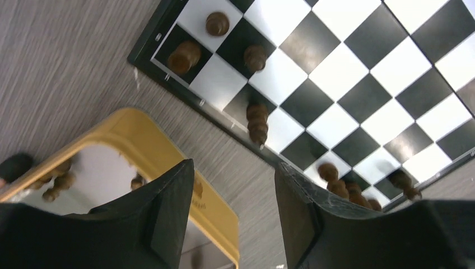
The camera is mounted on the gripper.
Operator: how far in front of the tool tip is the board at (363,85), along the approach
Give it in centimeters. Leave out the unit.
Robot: 6.3
